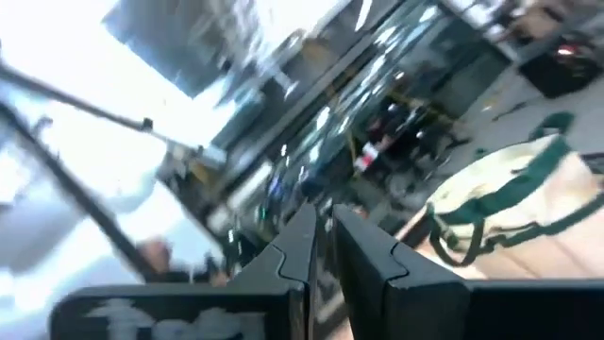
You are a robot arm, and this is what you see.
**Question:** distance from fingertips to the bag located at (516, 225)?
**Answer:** 26.7 cm

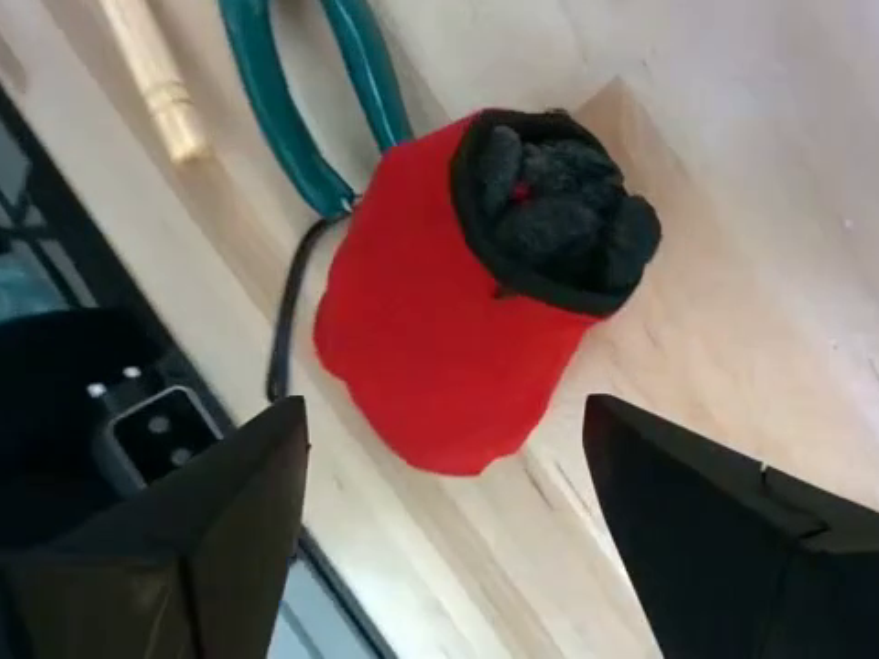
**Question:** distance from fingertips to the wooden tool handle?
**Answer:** 17.3 cm

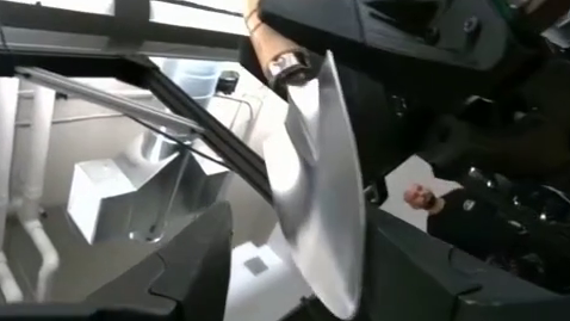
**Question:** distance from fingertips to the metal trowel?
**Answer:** 2.2 cm

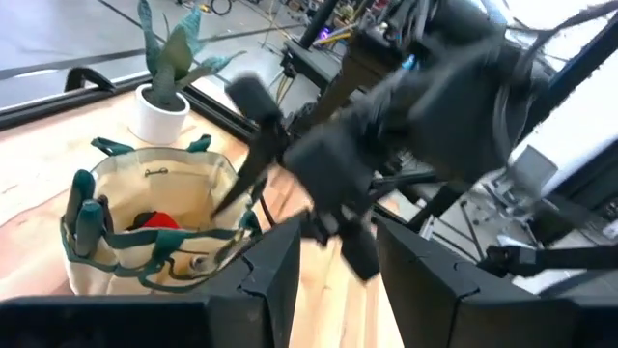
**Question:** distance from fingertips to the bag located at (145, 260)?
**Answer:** 25.1 cm

